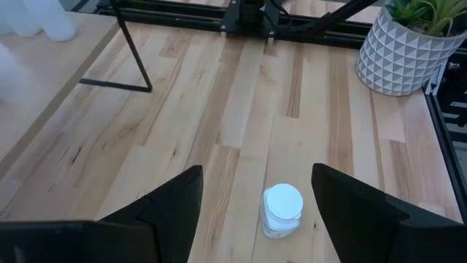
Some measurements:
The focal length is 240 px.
In the photo, is the white bottle at pixel <282, 200> further right or further left than the potted plant at pixel <417, 33>?
A. right
B. left
B. left

If someone slid the white bottle at pixel <282, 200> over to the potted plant at pixel <417, 33>, would it travel up or down in the frame?
A. down
B. up
B. up

In the camera frame, which vertical direction should the end effector take to avoid the small bottle at pixel <15, 14>: down or up?
A. up
B. down
B. down

Versus the small bottle at pixel <15, 14>, is the white bottle at pixel <282, 200> further right or further left in the image?
A. right
B. left
A. right

